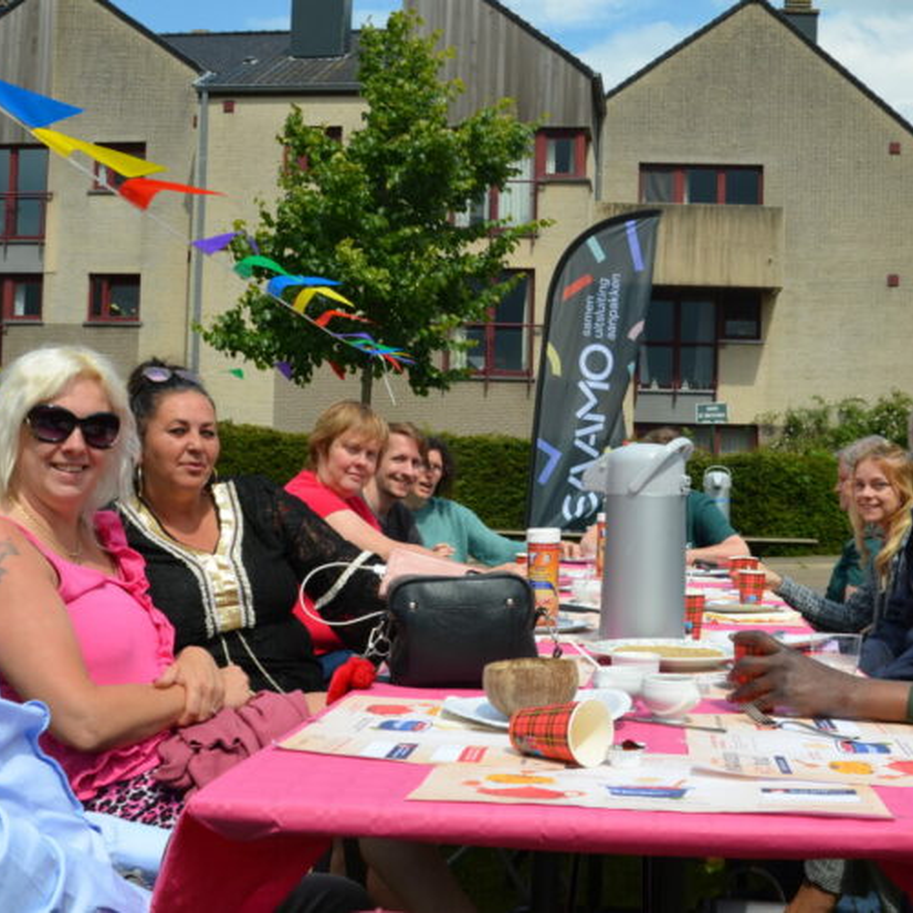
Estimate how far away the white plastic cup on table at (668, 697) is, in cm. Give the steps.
Edges: (635, 697), (702, 697)
Real size: about 12.5 cm
Apparent size = 702 - 635 = 67 px
Focal length: about 1240 px
Distance from the camera = focal length * real size / apparent size = 1240 * 12.5 / 67 = 231.3 cm
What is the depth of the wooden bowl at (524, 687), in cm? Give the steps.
Edges: (482, 690), (579, 678)
Real size: about 17.6 cm
Apparent size = sqrt((579 - 482)^2 + (690 - 678)^2) = 98 px
Distance from the camera = focal length * real size / apparent size = 1240 * 17.6 / 98 = 222.7 cm
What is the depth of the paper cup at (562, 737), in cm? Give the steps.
Edges: (508, 733), (615, 733)
Real size: about 17.1 cm
Apparent size = 615 - 508 = 107 px
Distance from the camera = focal length * real size / apparent size = 1240 * 17.1 / 107 = 198.2 cm
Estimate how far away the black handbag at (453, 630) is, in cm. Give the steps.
Edges: (385, 630), (535, 630)
Real size: about 31.5 cm
Apparent size = 535 - 385 = 150 px
Distance from the camera = focal length * real size / apparent size = 1240 * 31.5 / 150 = 260.4 cm
